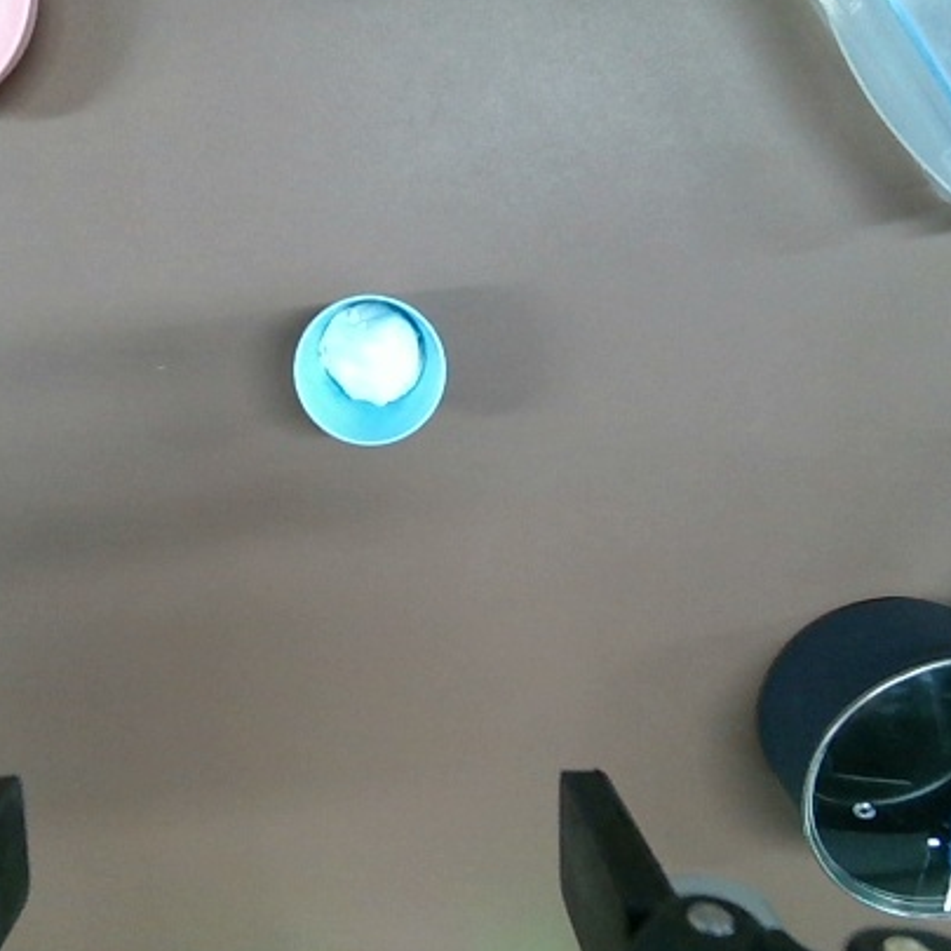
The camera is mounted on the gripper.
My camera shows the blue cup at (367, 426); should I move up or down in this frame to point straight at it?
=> up
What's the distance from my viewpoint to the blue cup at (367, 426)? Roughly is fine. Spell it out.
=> fifty-two centimetres
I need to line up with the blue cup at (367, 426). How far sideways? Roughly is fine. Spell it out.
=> two centimetres right
